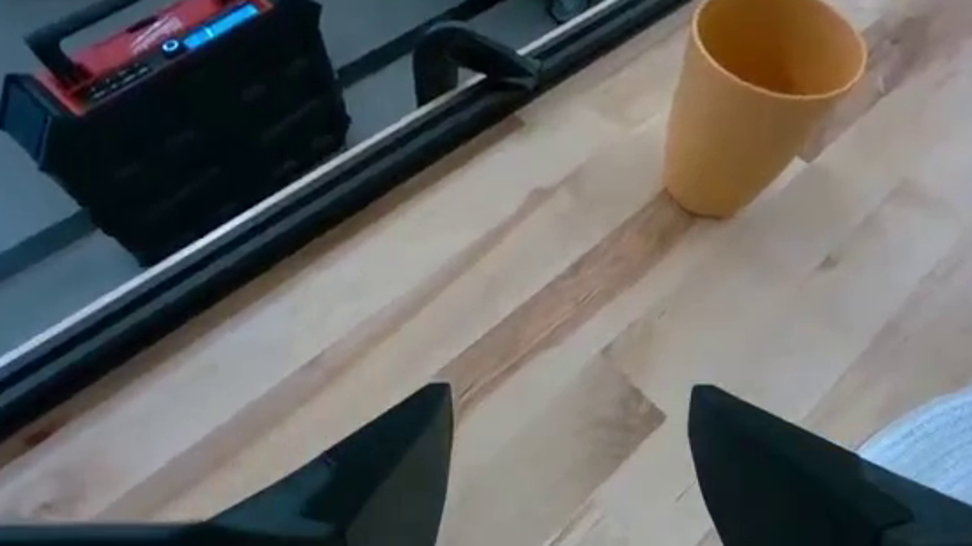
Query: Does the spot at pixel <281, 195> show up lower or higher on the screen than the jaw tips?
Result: higher
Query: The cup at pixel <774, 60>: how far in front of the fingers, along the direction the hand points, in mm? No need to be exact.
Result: 225
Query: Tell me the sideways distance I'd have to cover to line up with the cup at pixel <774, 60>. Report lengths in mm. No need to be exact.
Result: right 122
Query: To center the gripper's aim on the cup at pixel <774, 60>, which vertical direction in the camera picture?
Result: up
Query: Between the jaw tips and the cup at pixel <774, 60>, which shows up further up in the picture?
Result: the cup at pixel <774, 60>
